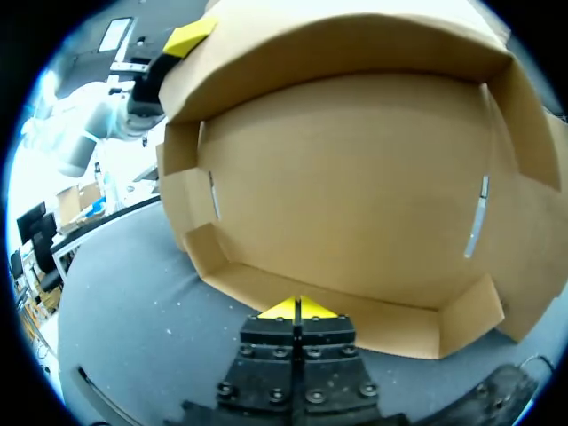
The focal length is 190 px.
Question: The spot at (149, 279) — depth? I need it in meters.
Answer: The depth is 0.145 m.

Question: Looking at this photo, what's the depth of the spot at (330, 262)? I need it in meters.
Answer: Depth: 0.117 m.

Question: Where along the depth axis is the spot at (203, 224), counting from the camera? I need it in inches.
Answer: 6.4 in or so.

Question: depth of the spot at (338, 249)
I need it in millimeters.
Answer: Looks like 111 mm.

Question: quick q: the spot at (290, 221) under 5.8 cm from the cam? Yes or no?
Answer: no

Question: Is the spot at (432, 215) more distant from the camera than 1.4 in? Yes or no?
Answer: yes

